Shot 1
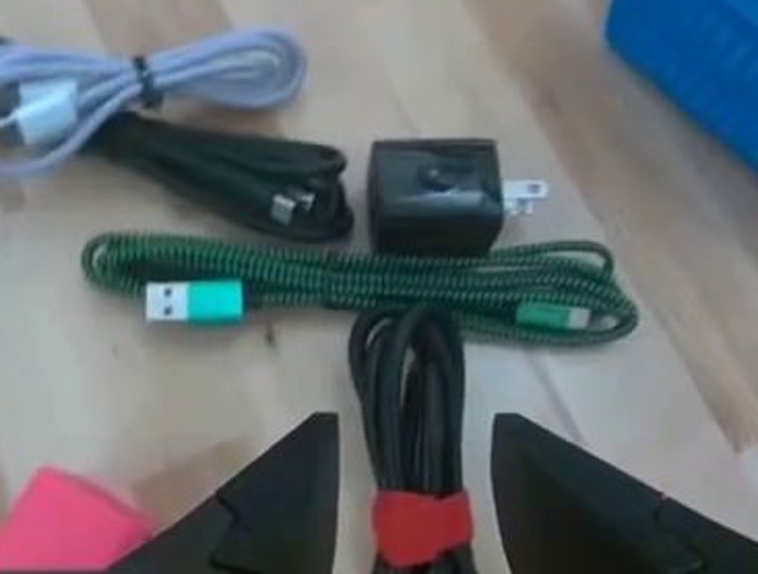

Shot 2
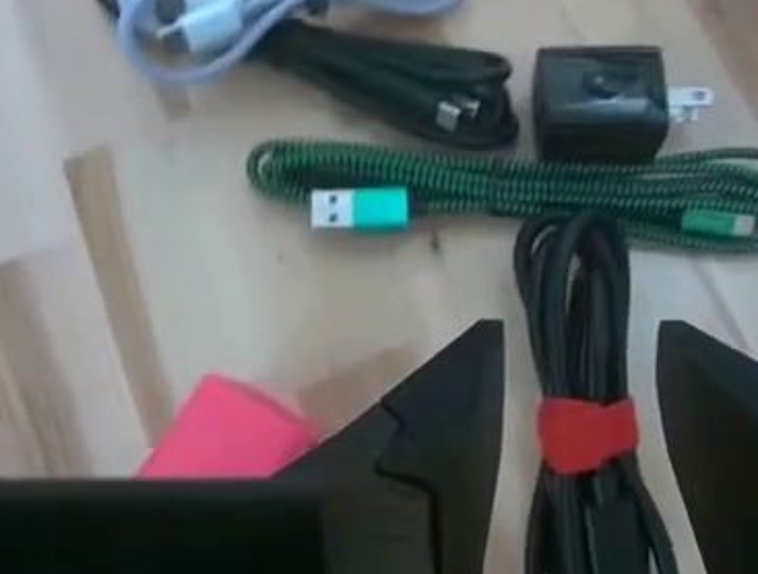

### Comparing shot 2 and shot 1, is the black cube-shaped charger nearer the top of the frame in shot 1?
no

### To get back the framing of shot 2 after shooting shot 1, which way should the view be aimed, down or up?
down

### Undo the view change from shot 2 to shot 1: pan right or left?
left

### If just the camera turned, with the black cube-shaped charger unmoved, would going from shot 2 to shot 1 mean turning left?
no

